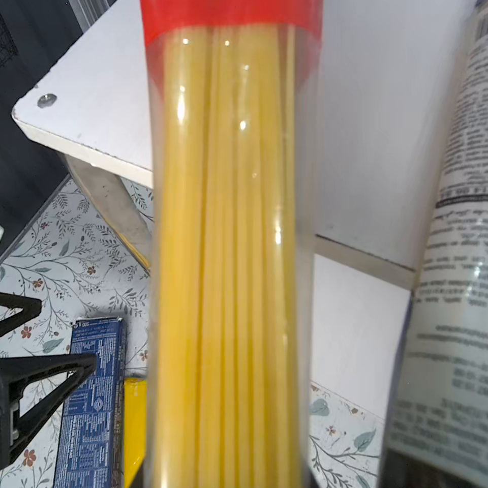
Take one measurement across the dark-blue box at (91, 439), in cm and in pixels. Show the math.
Actual span ≈ 7.5 cm
Opposite edges: (60, 435), (120, 443)
Span in the image = sqrt((120 - 60)^2 + (443 - 435)^2) = 61 px
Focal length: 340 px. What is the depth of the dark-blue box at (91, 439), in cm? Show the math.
Depth = focal length * actual span / span in the image = 340 * 7.5 / 61 = 41.8 cm
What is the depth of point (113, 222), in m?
0.306
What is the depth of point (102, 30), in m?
0.244
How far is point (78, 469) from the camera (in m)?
0.403
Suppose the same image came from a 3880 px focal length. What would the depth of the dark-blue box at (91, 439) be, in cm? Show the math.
Depth = focal length * actual span / span in the image = 3880 * 7.5 / 61 = 477.0 cm
